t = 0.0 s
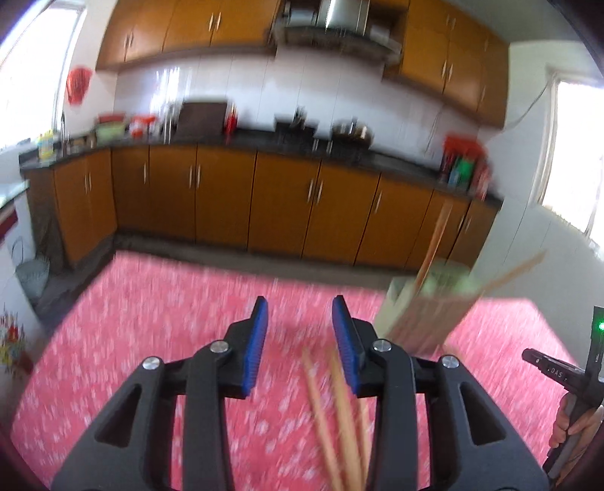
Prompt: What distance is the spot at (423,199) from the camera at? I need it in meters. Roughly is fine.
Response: 1.4 m

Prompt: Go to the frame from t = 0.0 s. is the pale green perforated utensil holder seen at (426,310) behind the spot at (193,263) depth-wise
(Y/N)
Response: N

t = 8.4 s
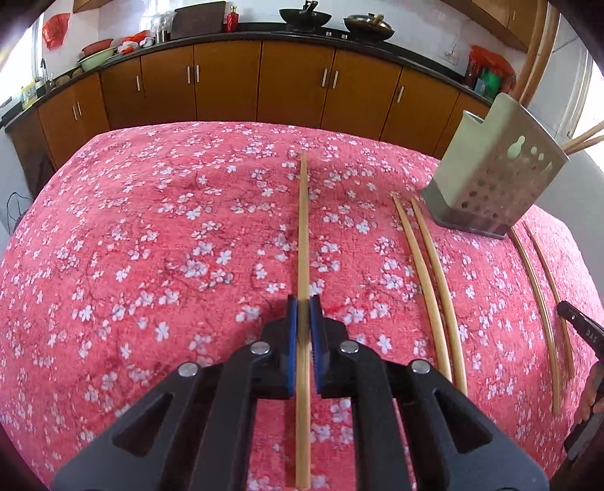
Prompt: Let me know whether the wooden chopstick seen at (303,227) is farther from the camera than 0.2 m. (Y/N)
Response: N

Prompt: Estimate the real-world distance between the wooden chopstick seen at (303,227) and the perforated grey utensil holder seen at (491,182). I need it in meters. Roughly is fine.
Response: 0.2 m

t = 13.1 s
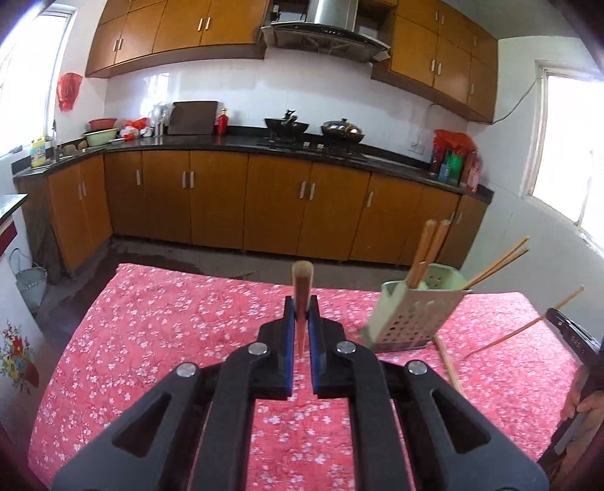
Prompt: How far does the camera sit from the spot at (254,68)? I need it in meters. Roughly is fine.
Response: 1.4 m

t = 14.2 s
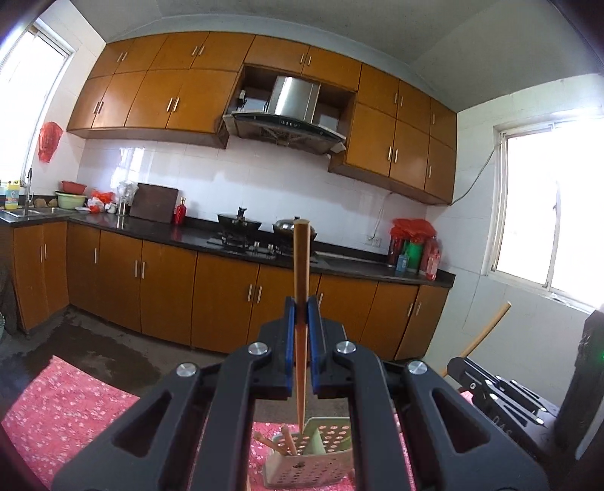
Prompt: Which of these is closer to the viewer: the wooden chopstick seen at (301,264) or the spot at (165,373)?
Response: The wooden chopstick seen at (301,264)

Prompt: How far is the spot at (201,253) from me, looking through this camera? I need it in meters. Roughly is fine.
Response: 1.3 m

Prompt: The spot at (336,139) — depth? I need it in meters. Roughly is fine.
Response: 1.5 m

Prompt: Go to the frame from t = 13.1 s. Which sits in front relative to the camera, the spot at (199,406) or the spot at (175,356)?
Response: The spot at (199,406)

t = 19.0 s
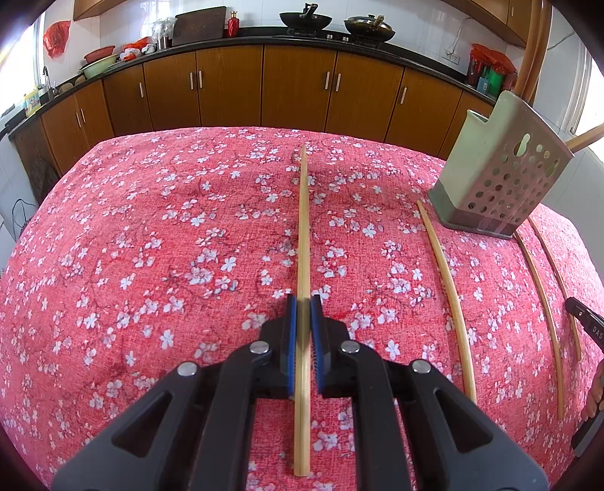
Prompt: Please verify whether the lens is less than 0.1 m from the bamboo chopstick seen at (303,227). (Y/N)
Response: N

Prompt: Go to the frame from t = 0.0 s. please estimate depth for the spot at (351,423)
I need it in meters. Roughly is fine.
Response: 0.2 m

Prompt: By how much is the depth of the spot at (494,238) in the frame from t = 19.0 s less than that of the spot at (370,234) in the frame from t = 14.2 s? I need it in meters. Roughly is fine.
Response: 1.9 m

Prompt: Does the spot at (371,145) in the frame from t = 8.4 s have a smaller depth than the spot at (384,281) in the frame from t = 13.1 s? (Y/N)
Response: Y

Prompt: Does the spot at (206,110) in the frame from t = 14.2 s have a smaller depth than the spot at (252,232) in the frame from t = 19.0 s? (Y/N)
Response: N

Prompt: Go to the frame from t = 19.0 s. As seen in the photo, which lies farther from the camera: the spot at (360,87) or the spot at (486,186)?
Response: The spot at (360,87)

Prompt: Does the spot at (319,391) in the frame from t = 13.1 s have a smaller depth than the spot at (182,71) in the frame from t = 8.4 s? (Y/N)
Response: Y

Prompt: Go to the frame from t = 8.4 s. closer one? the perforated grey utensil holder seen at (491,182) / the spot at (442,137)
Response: The perforated grey utensil holder seen at (491,182)

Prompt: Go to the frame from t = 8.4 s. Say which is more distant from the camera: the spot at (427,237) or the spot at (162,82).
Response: The spot at (162,82)

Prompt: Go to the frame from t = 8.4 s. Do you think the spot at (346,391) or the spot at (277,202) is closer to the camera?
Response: The spot at (346,391)

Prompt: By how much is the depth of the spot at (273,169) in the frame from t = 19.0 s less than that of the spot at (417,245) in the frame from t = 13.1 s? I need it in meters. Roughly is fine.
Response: 1.4 m

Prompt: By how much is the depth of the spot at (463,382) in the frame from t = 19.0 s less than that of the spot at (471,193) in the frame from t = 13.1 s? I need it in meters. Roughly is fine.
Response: 1.4 m

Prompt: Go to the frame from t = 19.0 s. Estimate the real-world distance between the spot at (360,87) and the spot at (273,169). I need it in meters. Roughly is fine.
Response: 1.2 m

